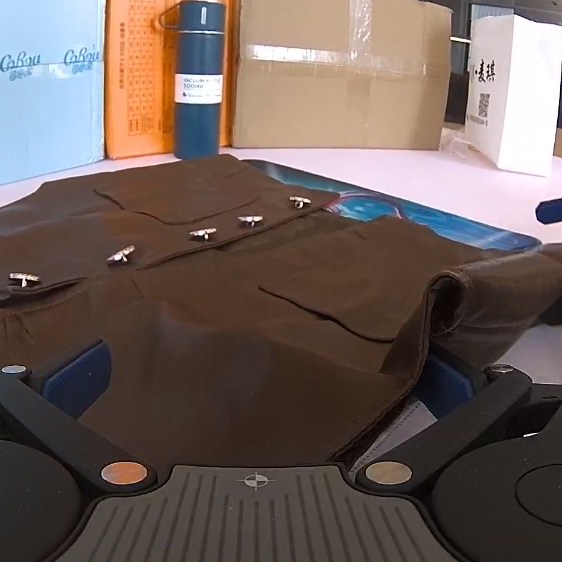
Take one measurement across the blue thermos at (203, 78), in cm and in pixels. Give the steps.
Actual size ≈ 6.5 cm
Edges: (175, 77), (223, 79)
Size in pixels = √((223 − 175)² + (79 − 77)²) = 48 px
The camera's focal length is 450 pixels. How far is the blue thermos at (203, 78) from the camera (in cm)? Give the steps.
Distance = focal length × actual size / size in pixels = 450 × 6.5 / 48 = 60.9 cm
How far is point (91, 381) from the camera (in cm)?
11.6
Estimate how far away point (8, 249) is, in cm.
27.0
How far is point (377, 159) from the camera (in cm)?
70.4
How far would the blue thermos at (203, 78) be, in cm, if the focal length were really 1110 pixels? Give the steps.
Distance = focal length × actual size / size in pixels = 1110 × 6.5 / 48 = 150.3 cm
